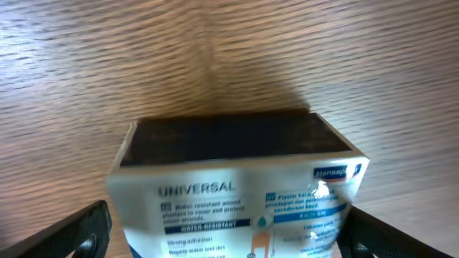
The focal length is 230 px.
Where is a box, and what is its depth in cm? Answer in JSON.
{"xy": [237, 172], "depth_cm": 6.6}
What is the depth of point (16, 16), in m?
0.073
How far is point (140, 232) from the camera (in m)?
0.072
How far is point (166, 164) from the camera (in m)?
0.067
